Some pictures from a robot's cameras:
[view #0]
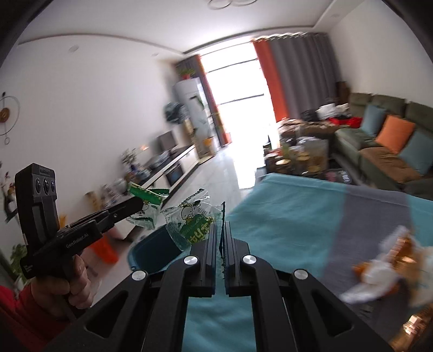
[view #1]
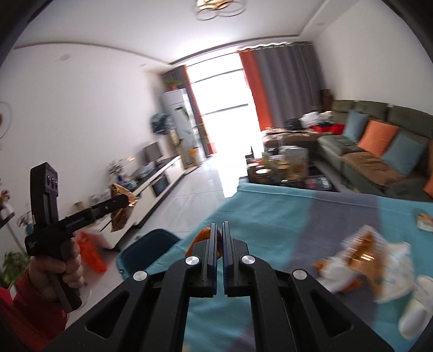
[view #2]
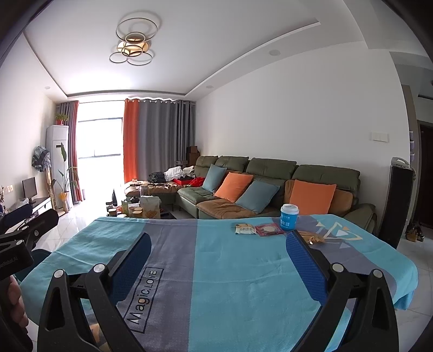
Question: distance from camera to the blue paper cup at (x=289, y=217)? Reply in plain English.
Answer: Somewhere near 1.5 feet.

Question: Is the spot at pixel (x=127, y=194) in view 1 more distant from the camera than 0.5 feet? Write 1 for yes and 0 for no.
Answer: 1

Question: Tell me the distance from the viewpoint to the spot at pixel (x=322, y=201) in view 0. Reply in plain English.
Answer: I'd say 1.0 feet.

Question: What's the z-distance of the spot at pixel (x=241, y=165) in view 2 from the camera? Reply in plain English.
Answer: 7.6 feet, roughly.

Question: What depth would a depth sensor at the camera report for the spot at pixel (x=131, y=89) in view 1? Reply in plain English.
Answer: Looks like 7.5 feet.

